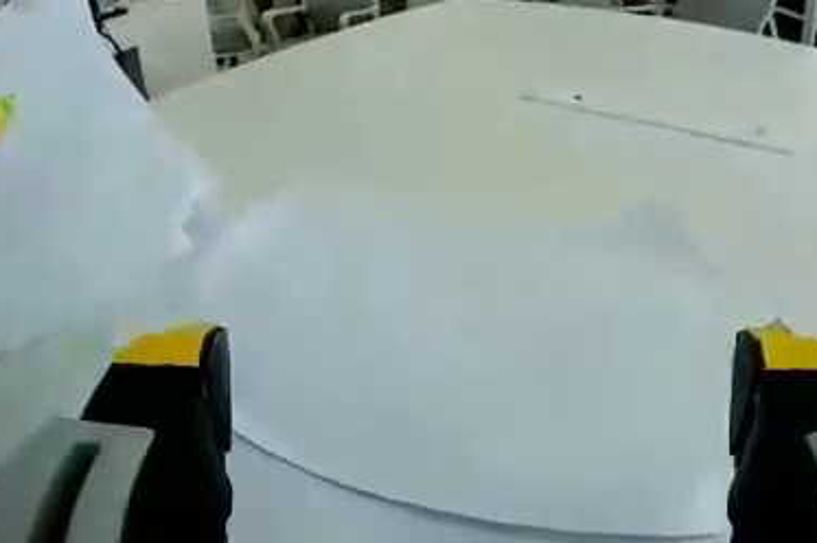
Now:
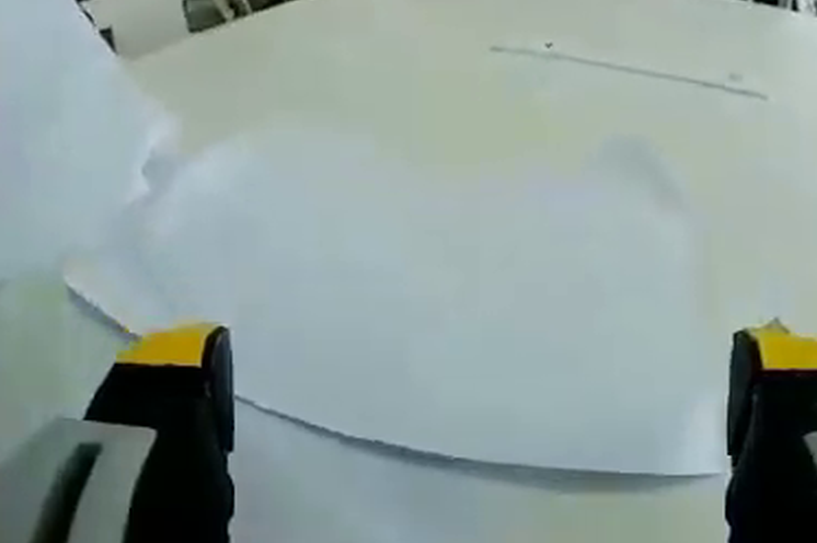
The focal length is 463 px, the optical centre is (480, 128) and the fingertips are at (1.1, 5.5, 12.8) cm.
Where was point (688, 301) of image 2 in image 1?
[702, 369]
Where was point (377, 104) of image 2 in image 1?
[409, 162]
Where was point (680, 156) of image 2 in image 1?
[701, 218]
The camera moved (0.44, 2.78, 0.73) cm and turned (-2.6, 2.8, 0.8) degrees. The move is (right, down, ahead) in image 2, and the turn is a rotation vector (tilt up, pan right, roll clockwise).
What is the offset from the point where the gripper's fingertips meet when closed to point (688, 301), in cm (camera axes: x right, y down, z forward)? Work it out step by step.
In image 1: (702, 369)
Lens distortion: too large to triangulate
Estimated depth ≈ 17.4 cm
Right of the camera ≈ 8.9 cm
Down from the camera ≈ 7.4 cm
From the fingertips = (right, down, depth) - fingertips = (8.9, 7.4, 17.4) - (1.1, 5.5, 12.8) = (7.8, 1.9, 4.6) cm
Between the fingers? no
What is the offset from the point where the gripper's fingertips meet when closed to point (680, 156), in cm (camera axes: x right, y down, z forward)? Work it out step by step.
In image 1: (701, 218)
Lens distortion: too large to triangulate
Estimated depth ≈ 28.3 cm
Right of the camera ≈ 13.1 cm
Down from the camera ≈ 1.8 cm
From the fingertips = (right, down, depth) - fingertips = (13.1, 1.8, 28.3) - (1.1, 5.5, 12.8) = (12.0, -3.7, 15.5) cm
Between the fingers? no
